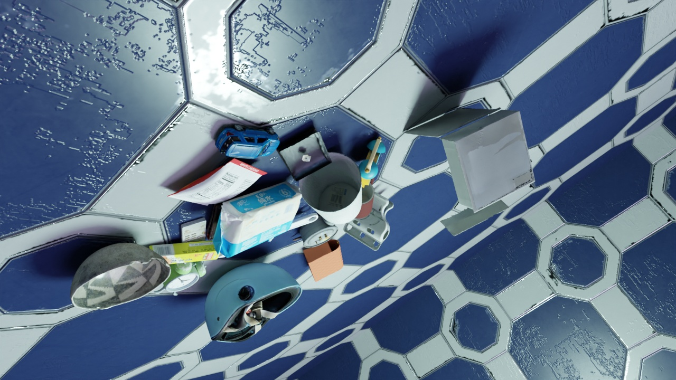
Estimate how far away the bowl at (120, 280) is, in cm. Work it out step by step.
Edge pixels: (70, 297), (169, 266)
True span ≈ 20.0 cm
Apparent span = sqrt((169 - 70)^2 + (297 - 266)^2) = 104 px
Focal length ≈ 480 px
Distance = focal length * true span / apparent span = 480 * 20.0 / 104 = 92.3 cm
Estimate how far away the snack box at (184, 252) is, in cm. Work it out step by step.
Edge pixels: (150, 248), (213, 243)
True span ≈ 13.6 cm
Apparent span = sqrt((213 - 150)^2 + (248 - 243)^2) = 63 px
Distance = focal length * true span / apparent span = 480 * 13.6 / 63 = 103.6 cm
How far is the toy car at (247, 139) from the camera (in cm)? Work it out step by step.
Edge pixels: (215, 139), (278, 146)
True span ≈ 11.0 cm
Apparent span = sqrt((278 - 215)^2 + (146 - 139)^2) = 63 px
Distance = focal length * true span / apparent span = 480 * 11.0 / 63 = 83.8 cm
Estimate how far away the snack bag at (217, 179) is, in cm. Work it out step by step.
Edge pixels: (168, 196), (266, 172)
True span ≈ 18.6 cm
Apparent span = sqrt((266 - 168)^2 + (196 - 172)^2) = 101 px
Distance = focal length * true span / apparent span = 480 * 18.6 / 101 = 88.4 cm
